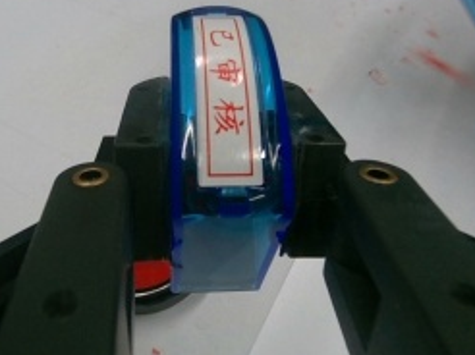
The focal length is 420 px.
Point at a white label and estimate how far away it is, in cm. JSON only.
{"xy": [228, 147], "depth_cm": 7.9}
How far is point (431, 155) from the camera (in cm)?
22.9
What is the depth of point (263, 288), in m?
0.187
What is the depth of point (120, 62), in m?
0.281
